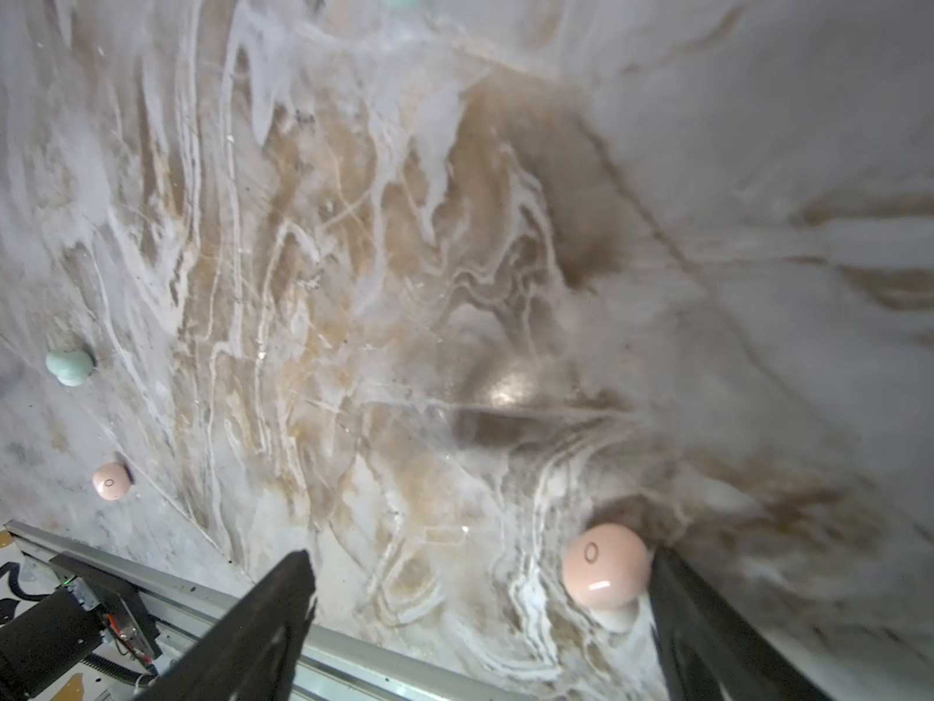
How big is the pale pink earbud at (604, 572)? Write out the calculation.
Real size ≈ 2.1 cm
Endpoints: (590, 613), (622, 526)
Size in the image = √((622 - 590)² + (613 - 526)²) = 93 px
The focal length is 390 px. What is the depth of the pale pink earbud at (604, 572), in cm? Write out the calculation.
Depth = focal length × real size / size in the image = 390 × 2.1 / 93 = 8.8 cm
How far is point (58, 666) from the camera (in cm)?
33.0
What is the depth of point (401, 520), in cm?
13.5
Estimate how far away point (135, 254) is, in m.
0.158
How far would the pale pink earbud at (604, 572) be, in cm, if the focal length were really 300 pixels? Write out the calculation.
Depth = focal length × real size / size in the image = 300 × 2.1 / 93 = 6.8 cm
